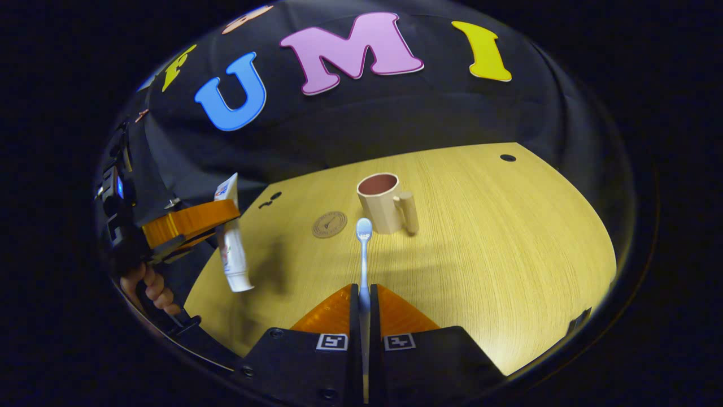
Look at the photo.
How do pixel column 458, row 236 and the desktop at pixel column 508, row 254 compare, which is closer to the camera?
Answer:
The desktop at pixel column 508, row 254
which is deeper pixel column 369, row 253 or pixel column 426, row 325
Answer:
Pixel column 369, row 253
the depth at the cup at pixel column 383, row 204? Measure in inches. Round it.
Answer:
11 in
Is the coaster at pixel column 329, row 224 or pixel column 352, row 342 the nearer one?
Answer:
Pixel column 352, row 342
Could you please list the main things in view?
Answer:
There are a mug, a toothbrush, a white tube, a round coaster, colorful letters, and grippers with orange fingers.
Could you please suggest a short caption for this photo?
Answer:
Gripper holding a toothbrush near a mug
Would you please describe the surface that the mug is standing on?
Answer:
It is standing on a light wooden tabletop with a visible grain.
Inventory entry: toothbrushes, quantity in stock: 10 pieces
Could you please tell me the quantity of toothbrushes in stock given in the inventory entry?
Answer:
The inventory entry gives a quantity of 10 pieces in stock.
